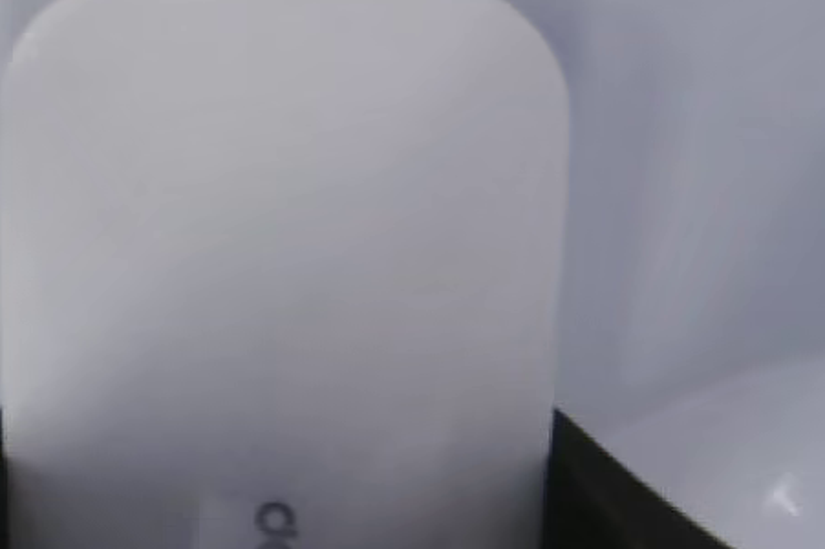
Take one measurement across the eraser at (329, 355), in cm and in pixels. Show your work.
Actual size ~ 6.4 cm
Edges: (2, 355), (555, 355)
Size in pixels = 555 - 2 = 553 px
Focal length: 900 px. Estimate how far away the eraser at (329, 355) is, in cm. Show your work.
Distance from the camera = focal length * actual size / size in pixels = 900 * 6.4 / 553 = 10.4 cm
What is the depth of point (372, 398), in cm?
10.4
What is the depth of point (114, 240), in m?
0.102
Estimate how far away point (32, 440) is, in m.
0.100
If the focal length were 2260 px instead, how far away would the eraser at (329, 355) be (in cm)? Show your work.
Distance from the camera = focal length * actual size / size in pixels = 2260 * 6.4 / 553 = 26.2 cm
